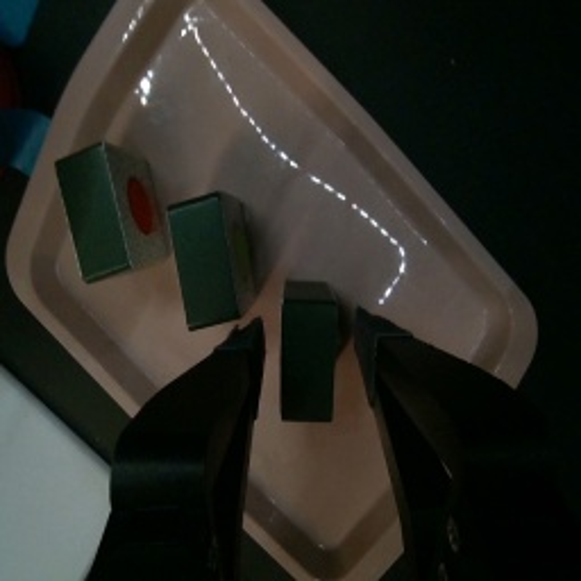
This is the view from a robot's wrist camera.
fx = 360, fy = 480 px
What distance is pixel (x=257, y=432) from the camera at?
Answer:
The distance between the lens and pixel (x=257, y=432) is 18.1 cm.
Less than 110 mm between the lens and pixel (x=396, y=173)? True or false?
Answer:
false
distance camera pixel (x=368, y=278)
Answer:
The z-distance from the camera to pixel (x=368, y=278) is 17.0 cm.
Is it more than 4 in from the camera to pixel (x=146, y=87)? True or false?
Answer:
true
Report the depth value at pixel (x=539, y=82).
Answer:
The depth of pixel (x=539, y=82) is 15.9 cm.
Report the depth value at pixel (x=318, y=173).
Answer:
The depth of pixel (x=318, y=173) is 16.6 cm.
